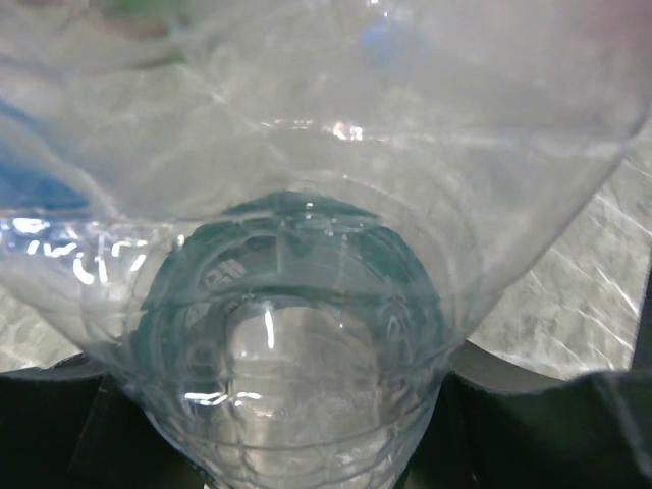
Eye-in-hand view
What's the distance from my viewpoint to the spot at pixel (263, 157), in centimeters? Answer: 27.4 cm
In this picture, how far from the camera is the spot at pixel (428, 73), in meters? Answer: 0.297 m
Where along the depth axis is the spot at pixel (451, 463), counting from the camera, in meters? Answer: 0.078 m
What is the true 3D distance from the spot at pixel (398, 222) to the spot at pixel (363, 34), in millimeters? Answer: 167 mm
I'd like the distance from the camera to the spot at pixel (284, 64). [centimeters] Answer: 30.5 cm
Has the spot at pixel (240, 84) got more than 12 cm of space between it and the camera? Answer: Yep
